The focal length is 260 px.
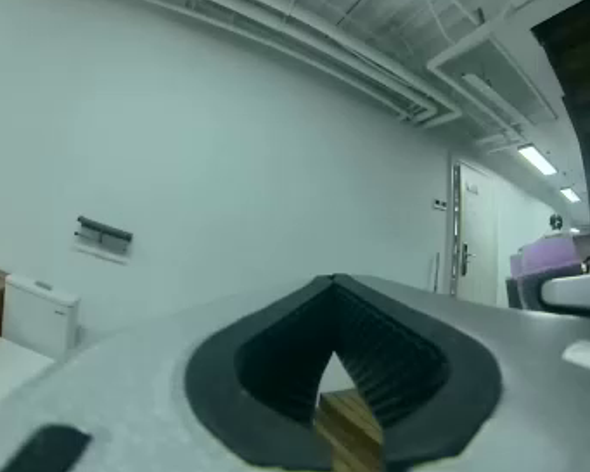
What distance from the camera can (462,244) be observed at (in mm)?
2511

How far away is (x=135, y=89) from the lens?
129.3cm

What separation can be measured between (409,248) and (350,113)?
127.4cm

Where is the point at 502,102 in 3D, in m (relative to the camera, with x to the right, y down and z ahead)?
(1.807, -1.035, 1.639)

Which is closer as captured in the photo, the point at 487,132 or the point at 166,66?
the point at 166,66

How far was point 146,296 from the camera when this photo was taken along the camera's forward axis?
4.698 ft

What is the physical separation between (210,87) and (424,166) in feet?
6.730

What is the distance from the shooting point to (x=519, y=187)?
324.3 cm

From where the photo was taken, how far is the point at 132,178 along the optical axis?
1353 mm

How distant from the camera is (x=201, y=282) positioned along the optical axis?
1.546m

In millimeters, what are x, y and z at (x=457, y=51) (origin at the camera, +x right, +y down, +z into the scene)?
(1094, -1170, 1234)

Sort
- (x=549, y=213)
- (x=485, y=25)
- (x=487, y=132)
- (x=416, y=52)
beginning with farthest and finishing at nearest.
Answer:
1. (x=549, y=213)
2. (x=487, y=132)
3. (x=416, y=52)
4. (x=485, y=25)

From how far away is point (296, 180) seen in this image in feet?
5.746

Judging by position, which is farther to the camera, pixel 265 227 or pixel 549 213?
pixel 549 213

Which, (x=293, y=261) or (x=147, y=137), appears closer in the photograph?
(x=147, y=137)

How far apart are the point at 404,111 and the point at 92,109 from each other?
93.30 inches

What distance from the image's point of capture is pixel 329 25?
124.2cm

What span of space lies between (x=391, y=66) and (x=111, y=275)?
2.194 m

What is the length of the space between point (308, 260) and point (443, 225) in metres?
1.530

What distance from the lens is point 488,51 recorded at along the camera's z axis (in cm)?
137.9

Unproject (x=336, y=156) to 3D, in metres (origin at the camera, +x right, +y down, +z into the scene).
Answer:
(0.310, -0.587, 1.876)

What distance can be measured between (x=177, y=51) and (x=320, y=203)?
1439 millimetres

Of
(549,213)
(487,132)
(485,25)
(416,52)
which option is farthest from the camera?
(549,213)
